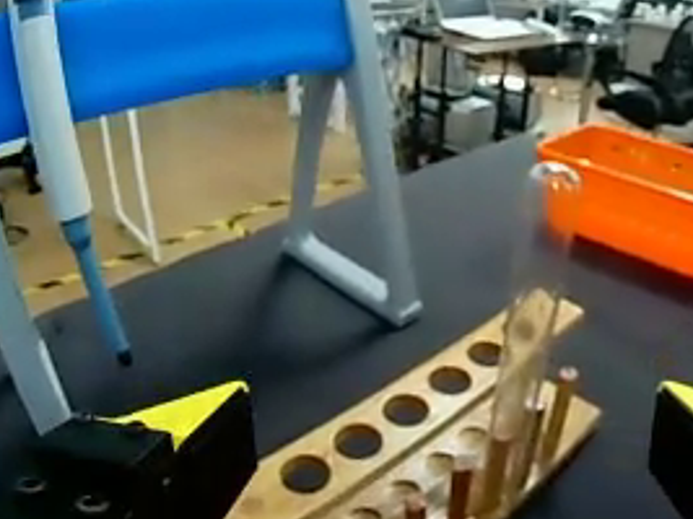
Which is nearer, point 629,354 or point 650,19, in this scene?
point 629,354

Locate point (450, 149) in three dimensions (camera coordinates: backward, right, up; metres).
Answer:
(-2.702, 0.519, 0.553)

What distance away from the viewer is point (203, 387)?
39.3 cm

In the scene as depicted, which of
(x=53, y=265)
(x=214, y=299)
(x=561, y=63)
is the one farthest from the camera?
(x=561, y=63)

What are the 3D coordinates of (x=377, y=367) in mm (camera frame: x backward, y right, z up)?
(-408, 22, -81)

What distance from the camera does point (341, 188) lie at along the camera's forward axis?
2.59 m

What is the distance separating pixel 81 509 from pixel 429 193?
63.7 cm

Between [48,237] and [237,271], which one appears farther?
[48,237]

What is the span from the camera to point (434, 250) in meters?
0.55

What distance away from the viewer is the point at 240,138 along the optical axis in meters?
3.27

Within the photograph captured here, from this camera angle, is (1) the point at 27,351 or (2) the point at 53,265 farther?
(2) the point at 53,265

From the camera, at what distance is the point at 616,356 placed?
39.5 cm

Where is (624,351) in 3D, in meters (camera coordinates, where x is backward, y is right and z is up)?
(-0.401, 0.219, -0.080)

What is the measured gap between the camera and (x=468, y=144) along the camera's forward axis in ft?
8.92

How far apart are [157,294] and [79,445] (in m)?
0.44

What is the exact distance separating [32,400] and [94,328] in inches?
7.11

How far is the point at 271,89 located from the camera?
14.164ft

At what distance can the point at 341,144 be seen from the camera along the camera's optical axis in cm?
312.9

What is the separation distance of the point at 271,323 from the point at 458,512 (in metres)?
0.25

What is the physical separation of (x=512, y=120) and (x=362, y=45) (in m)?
2.62

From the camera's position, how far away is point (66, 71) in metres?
0.26

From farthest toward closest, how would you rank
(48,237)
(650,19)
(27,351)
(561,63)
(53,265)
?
1. (561,63)
2. (650,19)
3. (48,237)
4. (53,265)
5. (27,351)

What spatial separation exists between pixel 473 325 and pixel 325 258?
153 millimetres
